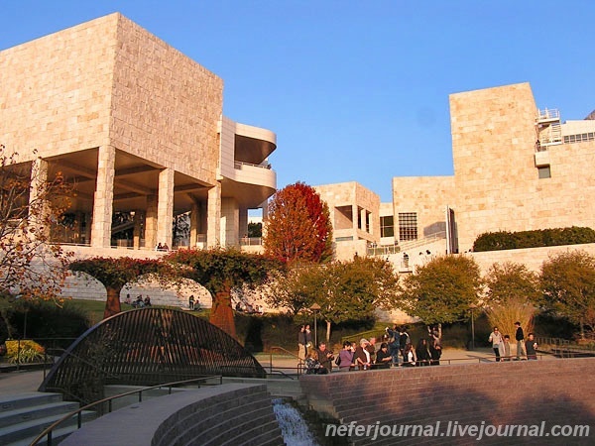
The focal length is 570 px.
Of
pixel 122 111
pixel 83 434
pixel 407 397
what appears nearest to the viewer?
pixel 83 434

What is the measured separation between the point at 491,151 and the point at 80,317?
30559mm

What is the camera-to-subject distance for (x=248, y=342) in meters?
27.6

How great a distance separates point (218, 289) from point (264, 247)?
24757 mm

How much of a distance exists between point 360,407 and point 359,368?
1.45 metres

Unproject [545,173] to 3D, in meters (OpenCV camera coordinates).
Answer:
(17.41, -3.44, 39.75)

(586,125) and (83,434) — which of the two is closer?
(83,434)

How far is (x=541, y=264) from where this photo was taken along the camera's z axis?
3356 centimetres

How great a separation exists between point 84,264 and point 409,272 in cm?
2174

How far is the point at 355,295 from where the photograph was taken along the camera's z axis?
29.1 meters

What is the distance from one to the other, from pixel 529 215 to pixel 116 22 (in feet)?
103

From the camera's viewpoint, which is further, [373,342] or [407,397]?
[373,342]

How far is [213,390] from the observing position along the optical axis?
1049cm

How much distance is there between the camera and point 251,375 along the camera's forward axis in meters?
14.9

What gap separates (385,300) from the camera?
30078 mm

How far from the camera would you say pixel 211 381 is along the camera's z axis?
42.5 ft

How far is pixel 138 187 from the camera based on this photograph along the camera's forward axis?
50156 mm

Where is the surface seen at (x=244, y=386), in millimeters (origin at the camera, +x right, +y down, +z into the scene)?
(-1064, 3271, 11375)

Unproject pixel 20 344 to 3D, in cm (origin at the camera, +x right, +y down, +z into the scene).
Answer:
(-741, 325, 1517)

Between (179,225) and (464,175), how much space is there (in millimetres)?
39274

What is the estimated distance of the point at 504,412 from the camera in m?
17.2

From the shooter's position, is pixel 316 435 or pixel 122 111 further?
pixel 122 111

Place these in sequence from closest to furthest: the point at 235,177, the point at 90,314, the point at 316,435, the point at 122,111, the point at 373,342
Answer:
the point at 316,435 → the point at 373,342 → the point at 90,314 → the point at 122,111 → the point at 235,177
